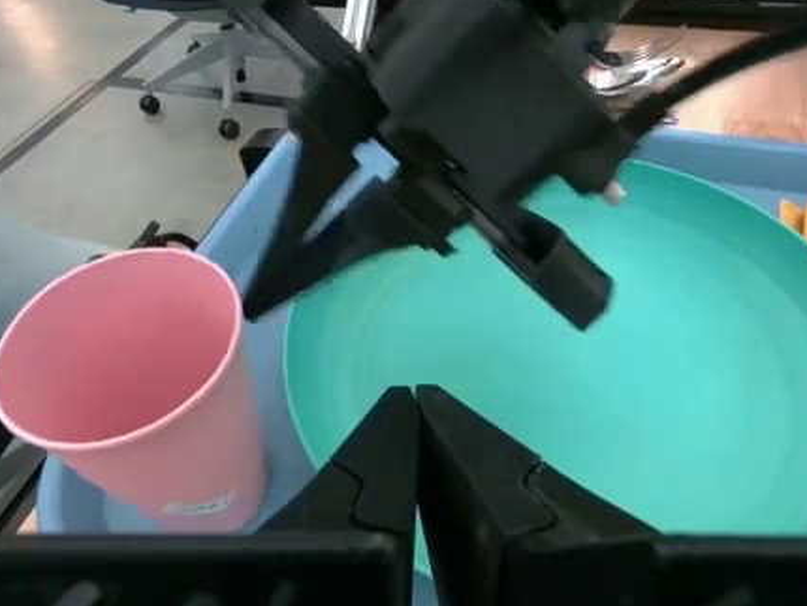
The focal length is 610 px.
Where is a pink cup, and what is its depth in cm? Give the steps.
Pixel: (119, 379)
Edge pixels: (101, 259), (140, 508)
Size in pixels = √((140 - 101)² + (508 - 259)²) = 252 px
Physical size ≈ 9.0 cm
Depth = focal length × physical size / size in pixels = 610 × 9.0 / 252 = 21.8 cm
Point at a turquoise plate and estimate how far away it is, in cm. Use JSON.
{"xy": [717, 407], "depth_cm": 26.0}
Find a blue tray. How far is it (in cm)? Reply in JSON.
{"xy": [768, 170], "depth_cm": 35.1}
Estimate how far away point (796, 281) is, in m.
0.278
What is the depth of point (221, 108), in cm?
213.0
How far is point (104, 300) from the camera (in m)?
0.225
